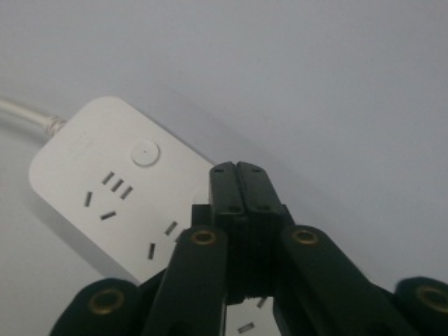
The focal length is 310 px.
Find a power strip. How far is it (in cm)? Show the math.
Position in the image: (118, 175)
Edges: (83, 233), (164, 131)
Span in pixels = √((164 − 83)² + (233 − 131)²) = 130 px
Physical span ≈ 6.6 cm
Distance = focal length × physical span / span in pixels = 310 × 6.6 / 130 = 15.7 cm
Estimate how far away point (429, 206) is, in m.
0.189
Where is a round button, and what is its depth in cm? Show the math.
Position in the image: (144, 150)
Edges: (132, 153), (158, 153)
Span in pixels = 158 − 132 = 26 px
Physical span ≈ 1.4 cm
Distance = focal length × physical span / span in pixels = 310 × 1.4 / 26 = 16.7 cm
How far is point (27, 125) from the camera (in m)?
0.198
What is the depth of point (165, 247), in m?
0.147
